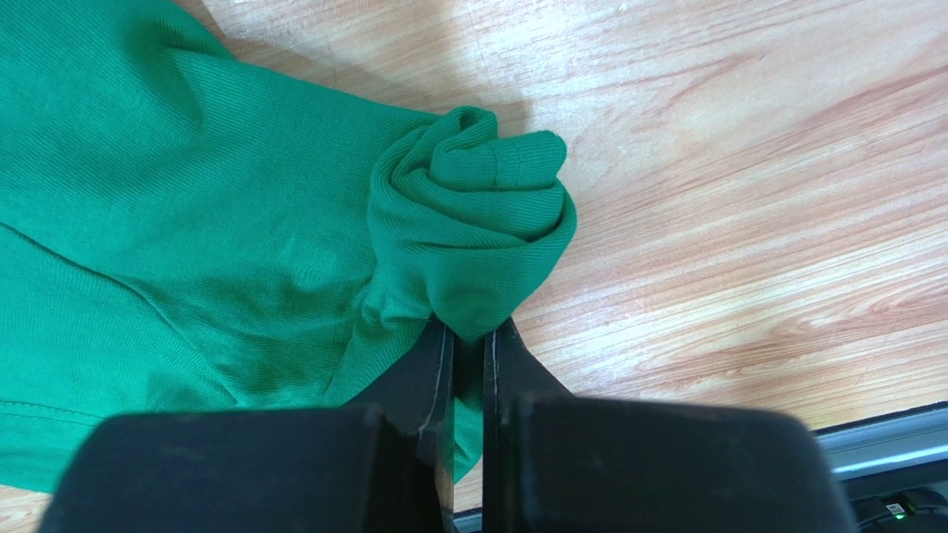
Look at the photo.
Distance from the fingertips to the green cloth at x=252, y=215: 2.8 in.
